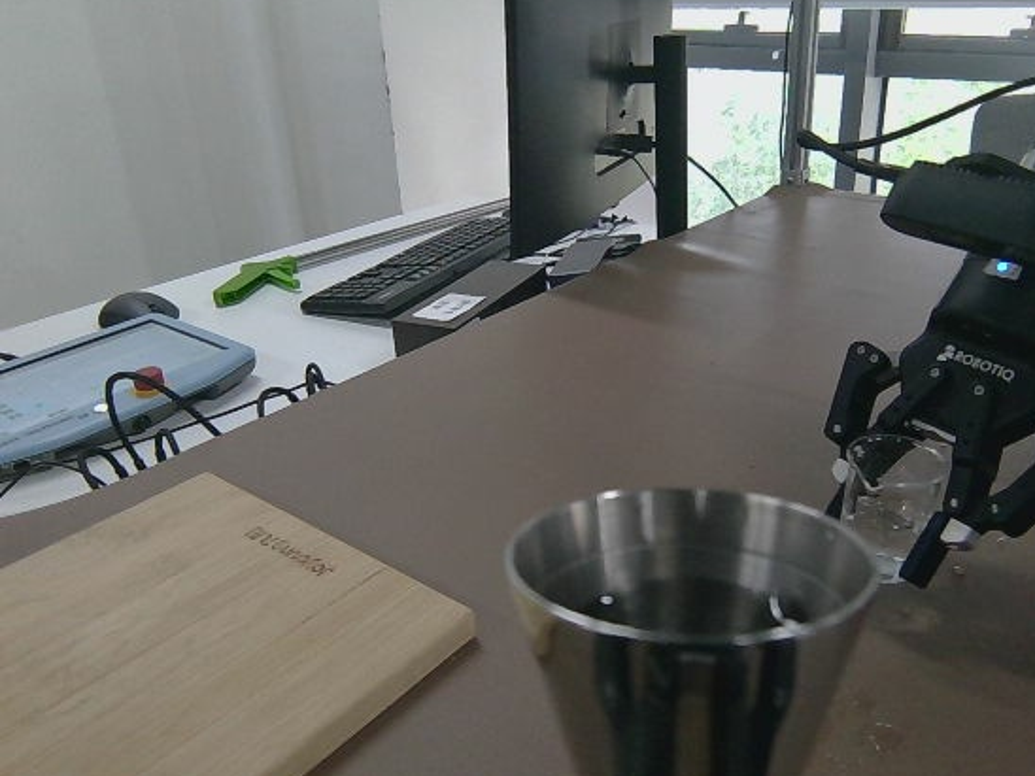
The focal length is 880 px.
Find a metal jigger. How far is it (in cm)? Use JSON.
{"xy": [690, 616], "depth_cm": 24.3}
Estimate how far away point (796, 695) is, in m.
0.19
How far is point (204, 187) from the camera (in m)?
2.62
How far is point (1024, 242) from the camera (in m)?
0.35
